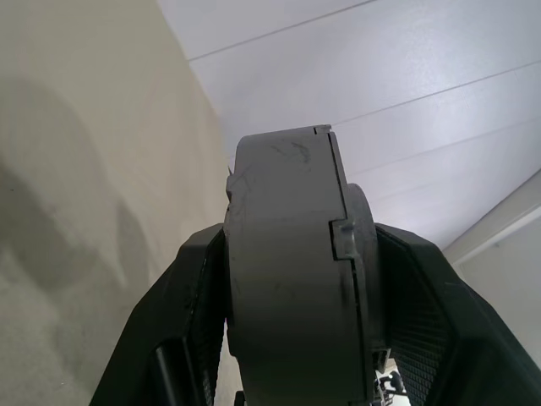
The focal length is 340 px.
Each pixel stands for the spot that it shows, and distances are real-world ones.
Between pixel (268, 187) and pixel (442, 150), the distance is 36.6 in.
Between pixel (379, 238) and pixel (69, 200), the distance is 7.2 in.
Between pixel (271, 353) and pixel (277, 151), the distance is 2.1 in.
The picture puts pixel (271, 353) at a depth of 2.9 in.
The range from the camera to pixel (414, 361) is 2.7 in.
Of the pair pixel (442, 150) and pixel (379, 238), the one farther out is pixel (442, 150).
Relative to the camera, pixel (268, 187) sits at a depth of 3.4 in.
